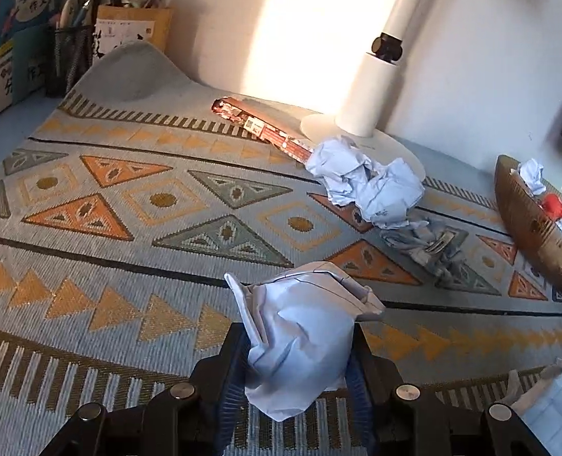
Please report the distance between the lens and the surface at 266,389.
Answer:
It's 9.6 cm away.
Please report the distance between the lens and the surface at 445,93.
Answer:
It's 39.0 cm away.
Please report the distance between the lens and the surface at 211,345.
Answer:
It's 13.6 cm away.
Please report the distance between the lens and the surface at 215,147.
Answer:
It's 27.6 cm away.
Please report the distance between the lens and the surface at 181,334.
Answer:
It's 13.5 cm away.
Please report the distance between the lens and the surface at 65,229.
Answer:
It's 16.0 cm away.
